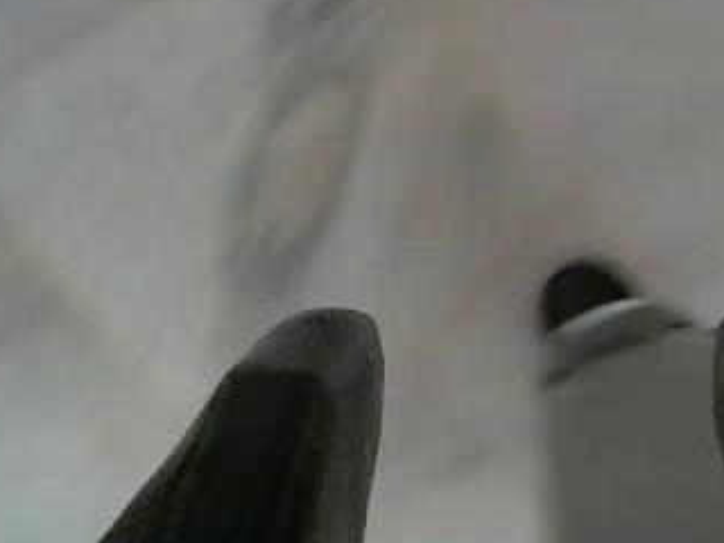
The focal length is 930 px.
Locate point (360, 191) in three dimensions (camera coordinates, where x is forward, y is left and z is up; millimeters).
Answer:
(640, 0, 56)

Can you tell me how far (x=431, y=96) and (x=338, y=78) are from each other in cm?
6.5

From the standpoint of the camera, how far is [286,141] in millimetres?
649

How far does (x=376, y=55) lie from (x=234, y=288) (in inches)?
7.54

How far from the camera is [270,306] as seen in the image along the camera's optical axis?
66.2 centimetres

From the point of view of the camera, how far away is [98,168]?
27.07 inches

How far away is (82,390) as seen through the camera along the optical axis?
72.0 centimetres

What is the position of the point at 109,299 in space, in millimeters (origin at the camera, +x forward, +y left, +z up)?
(697, 181, -20)

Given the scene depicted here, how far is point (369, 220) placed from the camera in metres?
0.641

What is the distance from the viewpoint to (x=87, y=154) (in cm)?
69.0

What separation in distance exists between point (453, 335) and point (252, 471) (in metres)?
0.572

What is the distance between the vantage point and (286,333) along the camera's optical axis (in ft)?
0.292

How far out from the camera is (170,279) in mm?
680

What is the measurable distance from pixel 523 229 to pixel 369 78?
14.7 cm

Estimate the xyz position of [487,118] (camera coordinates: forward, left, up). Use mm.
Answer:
(616, -85, 104)

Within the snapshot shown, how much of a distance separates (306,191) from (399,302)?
10.0 centimetres

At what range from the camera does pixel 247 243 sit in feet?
2.172
